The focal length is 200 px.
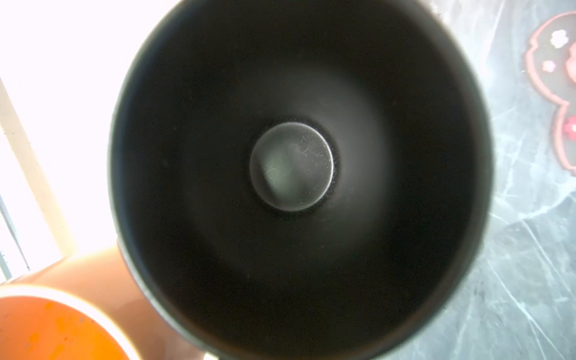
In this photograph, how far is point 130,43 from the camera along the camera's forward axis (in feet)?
0.522

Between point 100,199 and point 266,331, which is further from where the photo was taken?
point 100,199

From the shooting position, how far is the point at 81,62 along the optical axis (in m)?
0.161

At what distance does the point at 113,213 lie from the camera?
2.38 inches

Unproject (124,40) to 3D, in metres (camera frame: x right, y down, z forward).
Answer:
(-0.123, -0.099, 0.159)

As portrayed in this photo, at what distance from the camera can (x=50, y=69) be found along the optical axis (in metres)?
0.161

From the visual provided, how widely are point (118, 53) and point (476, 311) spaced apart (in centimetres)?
34.0

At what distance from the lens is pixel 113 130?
6.0 cm

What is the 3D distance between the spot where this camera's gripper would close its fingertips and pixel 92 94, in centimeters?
19.6

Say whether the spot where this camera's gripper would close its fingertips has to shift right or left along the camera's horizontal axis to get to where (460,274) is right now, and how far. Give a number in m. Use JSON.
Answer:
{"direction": "right", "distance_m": 0.047}

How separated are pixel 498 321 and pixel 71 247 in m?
0.342

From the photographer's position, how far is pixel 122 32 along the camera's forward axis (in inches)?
6.27

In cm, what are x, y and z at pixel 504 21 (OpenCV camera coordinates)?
(17.2, -10.9, 15.5)

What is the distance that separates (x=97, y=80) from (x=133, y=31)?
4.7 centimetres

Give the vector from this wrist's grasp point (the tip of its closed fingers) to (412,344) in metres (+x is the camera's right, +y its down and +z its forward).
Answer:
(0.105, 0.076, 0.066)

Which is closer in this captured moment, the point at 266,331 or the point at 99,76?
the point at 266,331

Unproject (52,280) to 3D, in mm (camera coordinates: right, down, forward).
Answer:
(-80, 35, 71)

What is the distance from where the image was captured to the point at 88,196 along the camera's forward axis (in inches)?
6.37

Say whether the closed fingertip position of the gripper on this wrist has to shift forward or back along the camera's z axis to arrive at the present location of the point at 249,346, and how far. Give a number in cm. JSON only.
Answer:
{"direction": "back", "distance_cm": 3.6}

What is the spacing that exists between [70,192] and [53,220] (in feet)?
0.084

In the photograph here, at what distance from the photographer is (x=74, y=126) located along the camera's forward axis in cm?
16.1

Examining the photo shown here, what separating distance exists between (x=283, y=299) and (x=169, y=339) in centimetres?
4.7

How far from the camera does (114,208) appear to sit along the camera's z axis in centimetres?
6.1

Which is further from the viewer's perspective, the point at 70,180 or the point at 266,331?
the point at 70,180

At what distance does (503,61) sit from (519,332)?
7.79 inches
